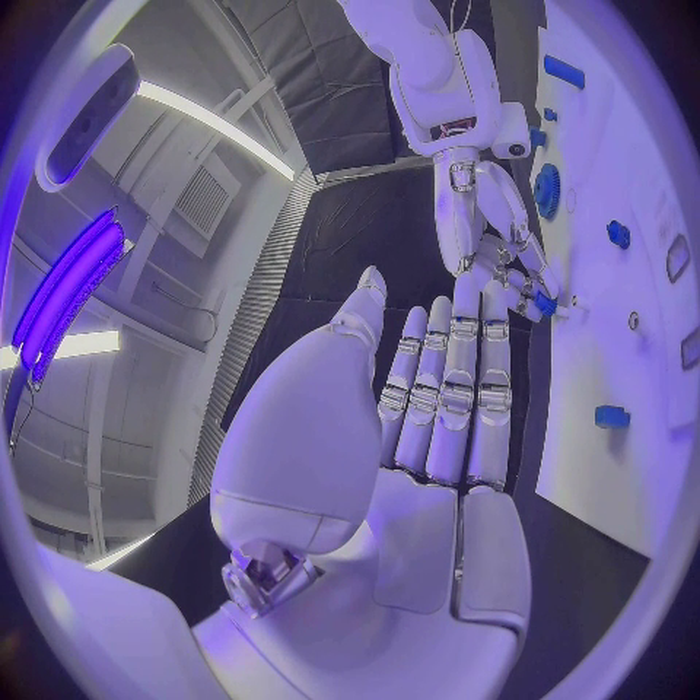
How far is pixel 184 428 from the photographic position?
128.1 centimetres

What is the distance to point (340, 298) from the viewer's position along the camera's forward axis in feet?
3.042

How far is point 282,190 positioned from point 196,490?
2344mm

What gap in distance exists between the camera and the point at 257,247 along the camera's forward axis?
1.588 m

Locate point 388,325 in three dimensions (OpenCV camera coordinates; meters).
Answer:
(0.140, -0.091, 0.776)

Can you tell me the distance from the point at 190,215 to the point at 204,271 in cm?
49.5

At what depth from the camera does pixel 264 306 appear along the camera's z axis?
1.237 meters

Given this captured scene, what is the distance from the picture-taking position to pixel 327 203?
1.205 metres

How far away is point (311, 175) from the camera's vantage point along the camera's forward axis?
1492 mm

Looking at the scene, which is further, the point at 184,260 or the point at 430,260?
the point at 184,260

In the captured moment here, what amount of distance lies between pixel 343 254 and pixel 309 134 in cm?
73.0

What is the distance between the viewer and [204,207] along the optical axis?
1452mm

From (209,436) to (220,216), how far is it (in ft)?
5.742

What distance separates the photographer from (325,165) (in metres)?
1.138

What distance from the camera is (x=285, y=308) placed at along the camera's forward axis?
1.105 m

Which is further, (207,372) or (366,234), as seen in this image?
(207,372)

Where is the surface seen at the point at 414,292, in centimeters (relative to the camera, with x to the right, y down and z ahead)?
(24.8, -20.0, 76.0)

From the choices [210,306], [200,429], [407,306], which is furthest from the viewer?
[210,306]

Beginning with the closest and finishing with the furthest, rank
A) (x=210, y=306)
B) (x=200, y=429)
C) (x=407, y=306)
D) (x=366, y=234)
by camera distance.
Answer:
(x=407, y=306) < (x=366, y=234) < (x=200, y=429) < (x=210, y=306)

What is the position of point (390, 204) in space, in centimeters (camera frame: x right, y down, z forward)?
(19.9, -64.9, 94.6)

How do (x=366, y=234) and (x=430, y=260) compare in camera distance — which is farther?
(x=366, y=234)

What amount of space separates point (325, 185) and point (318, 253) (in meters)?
0.586

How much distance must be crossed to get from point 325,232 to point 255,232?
99.2 centimetres
